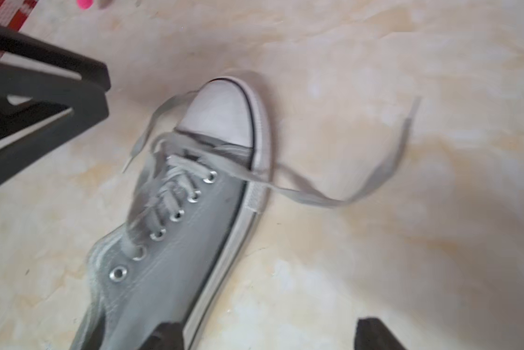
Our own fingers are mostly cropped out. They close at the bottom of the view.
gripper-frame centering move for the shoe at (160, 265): Left: 3 in; down: 2 in.
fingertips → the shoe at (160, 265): 5 in.
